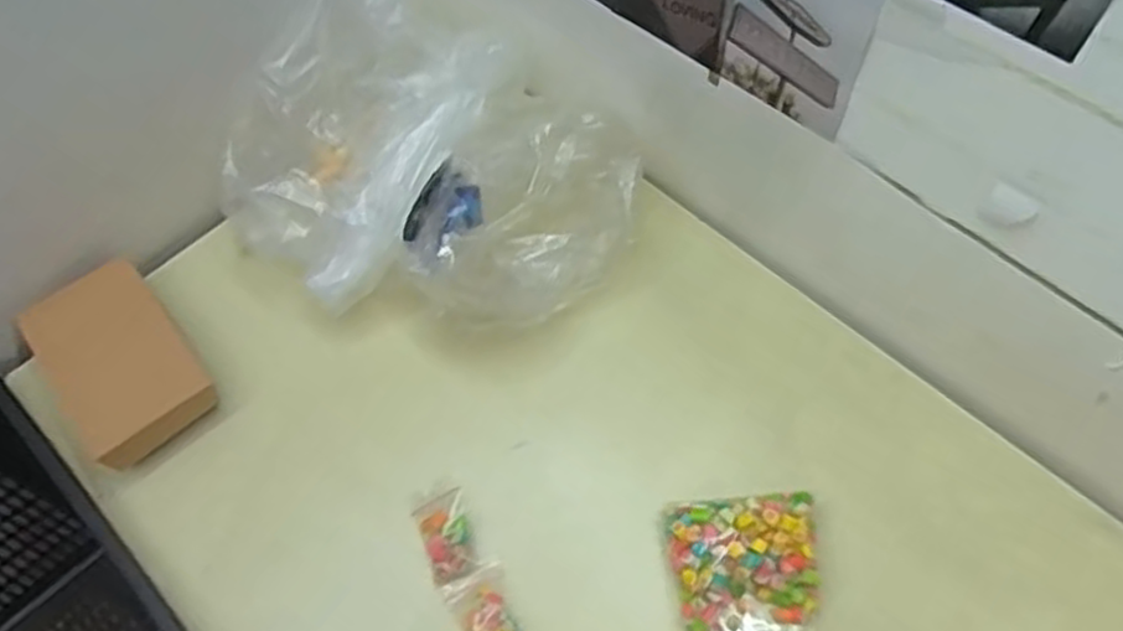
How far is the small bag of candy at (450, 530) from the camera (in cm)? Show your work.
Edges: (433, 492), (460, 580)
Real size ≈ 7.7 cm
Size in pixels = √((460 - 433)² + (580 - 492)²) = 92 px
Focal length ≈ 840 px
Depth = focal length · real size / size in pixels = 840 · 7.7 / 92 = 70.3 cm
